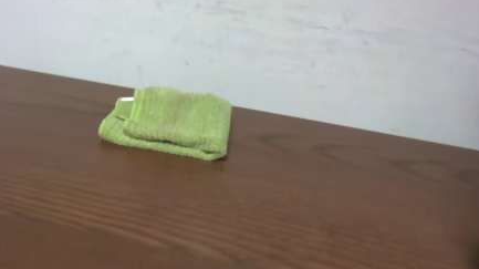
wondering how long the cloth at column 174, row 121 is
(Unit: meters)
=> 0.160
